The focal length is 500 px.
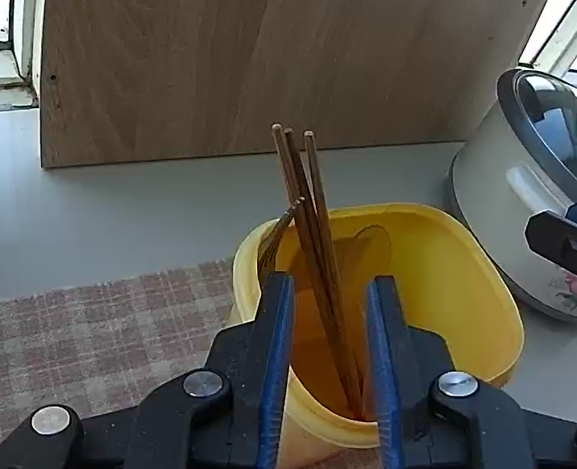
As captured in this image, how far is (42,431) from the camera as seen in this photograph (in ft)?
0.233

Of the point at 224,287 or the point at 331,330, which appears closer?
the point at 331,330

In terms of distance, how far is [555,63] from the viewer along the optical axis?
2.715 feet

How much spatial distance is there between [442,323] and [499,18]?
1.256 feet

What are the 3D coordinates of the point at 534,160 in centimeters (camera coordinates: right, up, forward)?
(20.4, 5.7, 37.2)

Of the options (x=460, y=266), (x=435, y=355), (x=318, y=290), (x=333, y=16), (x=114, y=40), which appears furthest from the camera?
(x=333, y=16)

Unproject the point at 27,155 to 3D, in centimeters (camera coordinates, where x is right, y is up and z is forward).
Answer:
(-22.3, 5.9, 37.7)

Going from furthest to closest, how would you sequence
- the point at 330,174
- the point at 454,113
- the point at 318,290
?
the point at 454,113 > the point at 330,174 > the point at 318,290

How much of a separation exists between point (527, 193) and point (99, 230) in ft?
1.120

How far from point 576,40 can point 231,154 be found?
2.434ft

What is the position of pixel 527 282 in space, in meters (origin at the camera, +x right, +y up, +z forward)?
(0.221, -0.050, 0.425)

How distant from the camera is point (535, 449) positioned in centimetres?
6.8

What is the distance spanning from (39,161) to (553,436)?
0.408 meters

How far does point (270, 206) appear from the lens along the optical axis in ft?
1.442

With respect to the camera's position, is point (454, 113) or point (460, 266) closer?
point (460, 266)

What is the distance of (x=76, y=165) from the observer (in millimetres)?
389

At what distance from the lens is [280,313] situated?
4.21 inches

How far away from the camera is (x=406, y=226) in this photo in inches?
11.22

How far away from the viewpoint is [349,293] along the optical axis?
0.309 metres

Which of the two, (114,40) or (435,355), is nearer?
(435,355)

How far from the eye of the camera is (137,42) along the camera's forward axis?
0.336 m

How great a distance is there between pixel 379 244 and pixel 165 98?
0.700 ft

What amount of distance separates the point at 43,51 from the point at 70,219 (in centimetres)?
12.8
